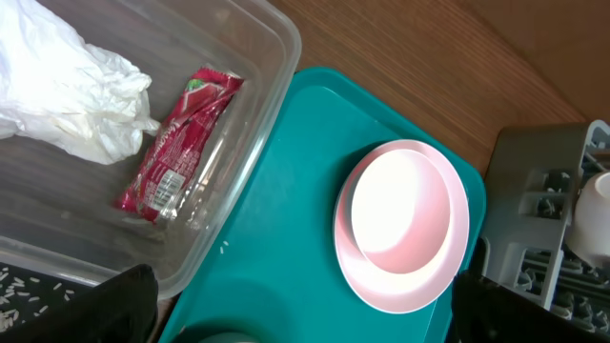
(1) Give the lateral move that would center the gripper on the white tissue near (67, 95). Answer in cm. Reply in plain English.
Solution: Seen from the wrist camera, the white tissue near (67, 95) is offset from the fingertips by 15.8 centimeters left.
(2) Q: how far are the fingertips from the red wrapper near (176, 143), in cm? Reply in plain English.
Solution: The distance separating the red wrapper near (176, 143) from the fingertips is 18.9 centimeters.
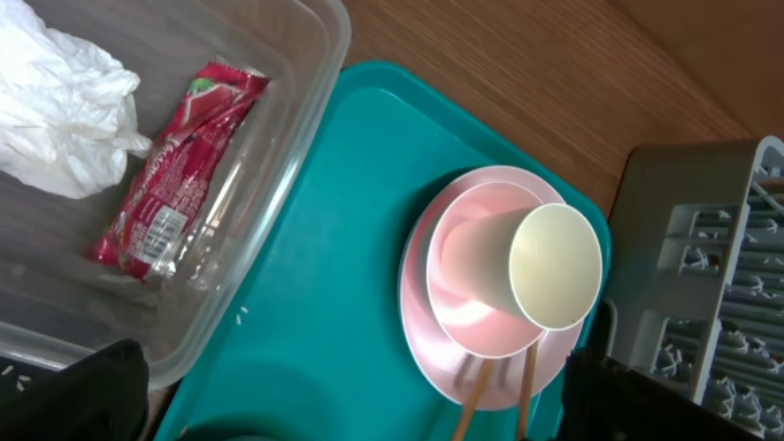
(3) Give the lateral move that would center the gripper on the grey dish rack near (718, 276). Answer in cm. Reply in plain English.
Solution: Seen from the wrist camera, the grey dish rack near (718, 276) is offset from the fingertips by 27.3 centimeters right.
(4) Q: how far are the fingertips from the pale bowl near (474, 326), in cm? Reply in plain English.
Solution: The distance separating the pale bowl near (474, 326) from the fingertips is 25.7 centimeters.
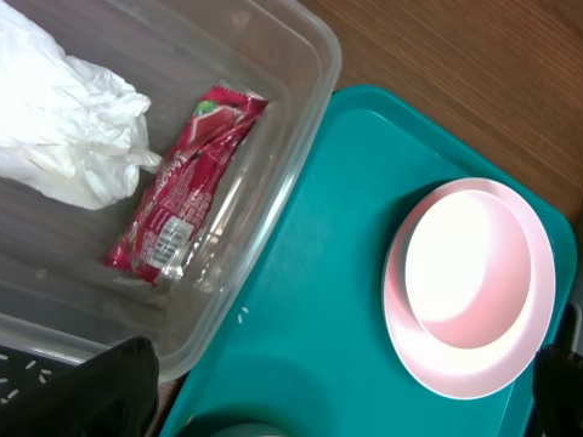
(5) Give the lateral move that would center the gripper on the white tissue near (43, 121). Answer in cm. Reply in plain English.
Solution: Seen from the wrist camera, the white tissue near (43, 121) is offset from the fingertips by 15.8 centimeters left.
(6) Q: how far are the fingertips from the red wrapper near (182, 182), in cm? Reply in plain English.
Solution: The distance separating the red wrapper near (182, 182) from the fingertips is 18.8 centimeters.
